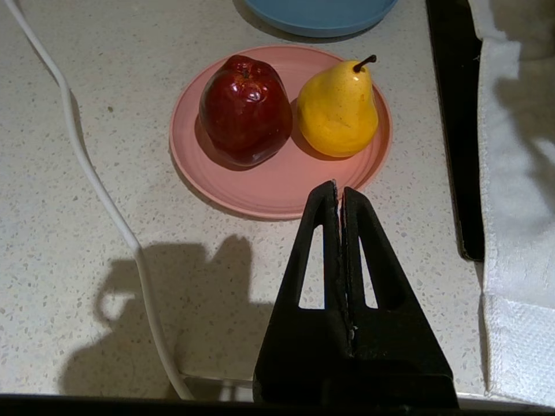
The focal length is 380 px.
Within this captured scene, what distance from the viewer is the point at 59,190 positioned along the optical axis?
1.083ft

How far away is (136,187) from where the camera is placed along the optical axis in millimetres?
332

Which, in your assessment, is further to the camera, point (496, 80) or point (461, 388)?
point (496, 80)

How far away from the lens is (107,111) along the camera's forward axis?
1.224 feet

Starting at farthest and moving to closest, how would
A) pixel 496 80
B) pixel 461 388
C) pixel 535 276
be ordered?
pixel 496 80 > pixel 535 276 > pixel 461 388

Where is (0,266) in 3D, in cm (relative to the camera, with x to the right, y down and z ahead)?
(-21.2, 4.5, 29.8)

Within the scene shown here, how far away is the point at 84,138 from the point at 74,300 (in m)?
0.153

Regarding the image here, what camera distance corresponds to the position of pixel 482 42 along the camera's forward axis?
417 mm

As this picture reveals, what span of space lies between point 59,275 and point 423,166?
318 millimetres

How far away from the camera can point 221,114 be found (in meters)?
0.281

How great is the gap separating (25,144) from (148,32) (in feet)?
0.589

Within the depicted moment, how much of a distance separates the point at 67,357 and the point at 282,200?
193 mm

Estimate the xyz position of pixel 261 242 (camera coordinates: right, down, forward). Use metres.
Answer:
(-0.013, 0.029, 0.306)

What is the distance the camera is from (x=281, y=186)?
327mm

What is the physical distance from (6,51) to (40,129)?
12.4 cm

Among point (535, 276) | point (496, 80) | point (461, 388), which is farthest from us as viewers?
point (496, 80)

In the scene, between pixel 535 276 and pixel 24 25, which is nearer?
pixel 535 276

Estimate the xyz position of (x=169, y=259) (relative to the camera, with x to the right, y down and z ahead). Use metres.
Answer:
(-0.084, 0.041, 0.300)

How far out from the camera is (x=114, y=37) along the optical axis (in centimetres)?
42.6

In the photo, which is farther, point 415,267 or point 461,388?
point 415,267

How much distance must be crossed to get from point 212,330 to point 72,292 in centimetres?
10.9

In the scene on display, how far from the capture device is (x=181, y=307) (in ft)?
0.924

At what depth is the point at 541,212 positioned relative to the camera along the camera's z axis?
1.015 ft
